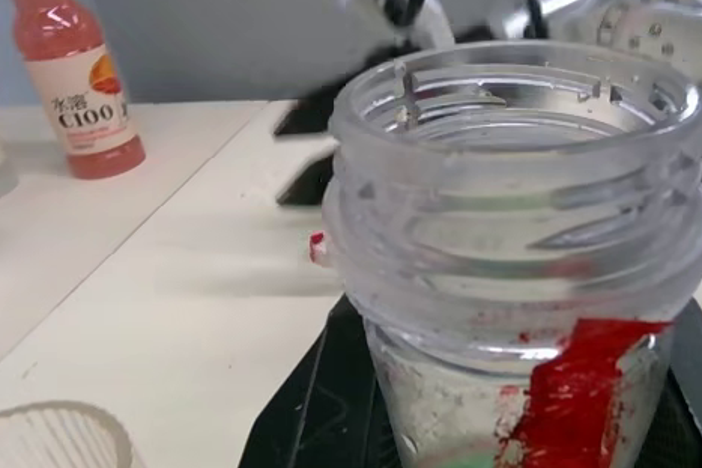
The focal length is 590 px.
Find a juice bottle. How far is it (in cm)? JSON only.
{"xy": [59, 38], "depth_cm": 46.7}
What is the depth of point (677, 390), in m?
0.062
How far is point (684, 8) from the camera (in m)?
0.277
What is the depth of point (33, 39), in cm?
46.0
